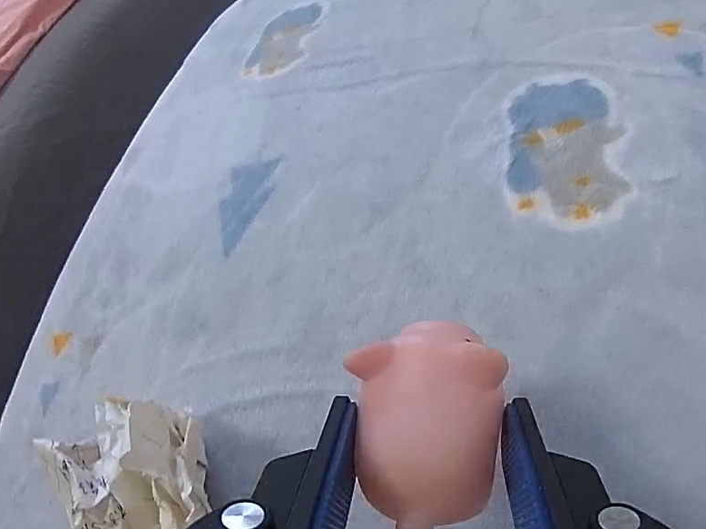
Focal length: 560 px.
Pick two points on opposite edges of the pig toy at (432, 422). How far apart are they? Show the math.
Actual span ~ 4.5 cm
Edge pixels: (421, 321), (444, 526)
Span in the image = sqrt((444 - 421)**2 + (526 - 321)**2) = 206 px
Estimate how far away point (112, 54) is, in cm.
53.5
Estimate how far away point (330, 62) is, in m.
0.302
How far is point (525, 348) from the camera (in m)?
0.177
